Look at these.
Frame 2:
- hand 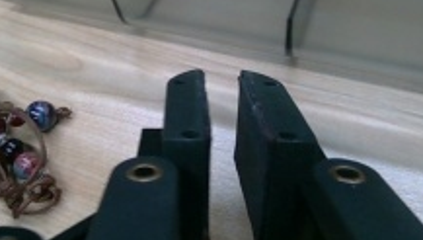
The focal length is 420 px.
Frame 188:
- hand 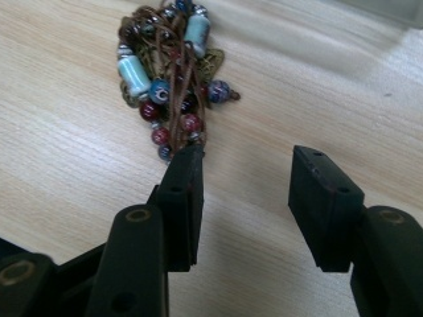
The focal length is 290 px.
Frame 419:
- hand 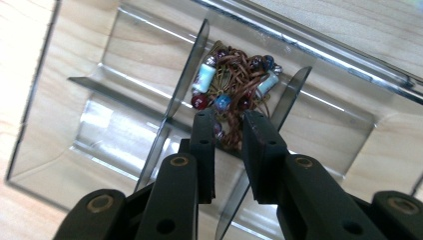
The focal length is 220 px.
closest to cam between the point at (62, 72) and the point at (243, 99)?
It's the point at (243, 99).
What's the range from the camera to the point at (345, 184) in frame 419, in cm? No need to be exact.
Estimated at 14 cm.
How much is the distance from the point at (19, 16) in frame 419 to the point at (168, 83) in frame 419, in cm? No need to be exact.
Roughly 11 cm in a straight line.
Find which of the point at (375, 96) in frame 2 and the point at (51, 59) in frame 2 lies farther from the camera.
the point at (51, 59) in frame 2
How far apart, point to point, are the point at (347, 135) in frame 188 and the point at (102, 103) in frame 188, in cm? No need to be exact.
11 cm or so.
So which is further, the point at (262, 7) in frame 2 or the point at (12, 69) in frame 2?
The point at (12, 69) in frame 2 is deeper.
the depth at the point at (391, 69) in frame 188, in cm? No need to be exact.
About 12 cm from the camera.
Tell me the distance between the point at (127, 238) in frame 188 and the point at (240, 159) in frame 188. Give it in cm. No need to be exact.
Best guess: 7 cm.
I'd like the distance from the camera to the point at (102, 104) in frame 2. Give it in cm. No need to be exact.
It's about 14 cm away.
